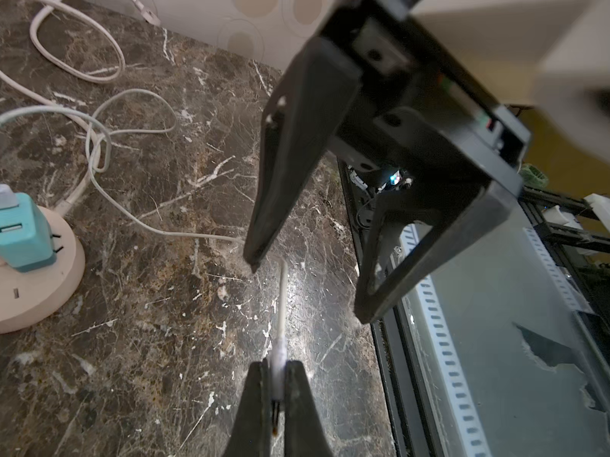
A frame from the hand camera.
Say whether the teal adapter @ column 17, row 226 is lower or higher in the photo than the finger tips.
The teal adapter @ column 17, row 226 is higher in the photo.
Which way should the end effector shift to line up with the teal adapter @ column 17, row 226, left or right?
For the teal adapter @ column 17, row 226, it's left.
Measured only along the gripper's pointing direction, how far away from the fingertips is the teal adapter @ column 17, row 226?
Around 101 mm forward.
